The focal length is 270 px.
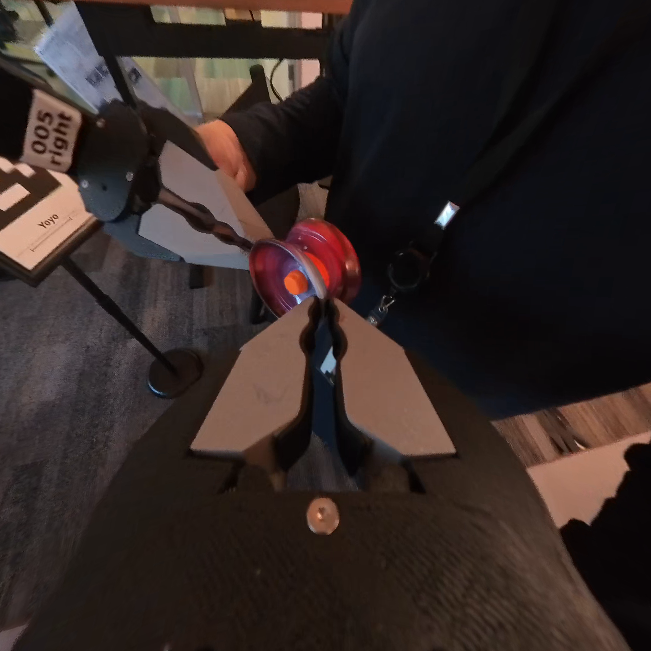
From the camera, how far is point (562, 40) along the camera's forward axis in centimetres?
12.9

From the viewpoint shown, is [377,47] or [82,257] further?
[82,257]

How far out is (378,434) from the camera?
2.68 inches

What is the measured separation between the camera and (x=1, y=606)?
34.11 inches

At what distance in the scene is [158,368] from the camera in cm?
127.6

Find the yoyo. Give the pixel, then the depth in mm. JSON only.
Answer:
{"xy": [304, 265], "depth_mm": 130}

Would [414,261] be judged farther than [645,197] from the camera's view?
Yes

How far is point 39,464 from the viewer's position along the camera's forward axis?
106.9 centimetres

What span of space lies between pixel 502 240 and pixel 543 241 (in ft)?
0.065

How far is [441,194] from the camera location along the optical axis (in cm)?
18.6

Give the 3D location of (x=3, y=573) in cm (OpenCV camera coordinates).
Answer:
(-106.5, 82.2, 90.4)

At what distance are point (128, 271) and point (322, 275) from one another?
1.871 meters

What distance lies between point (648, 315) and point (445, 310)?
0.331ft

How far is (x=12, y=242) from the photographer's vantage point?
50.0 centimetres

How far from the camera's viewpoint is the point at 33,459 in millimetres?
1075

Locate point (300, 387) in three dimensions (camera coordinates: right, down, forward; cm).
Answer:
(-0.8, 1.8, 8.1)

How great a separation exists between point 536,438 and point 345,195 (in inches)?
60.79

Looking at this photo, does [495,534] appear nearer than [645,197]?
Yes
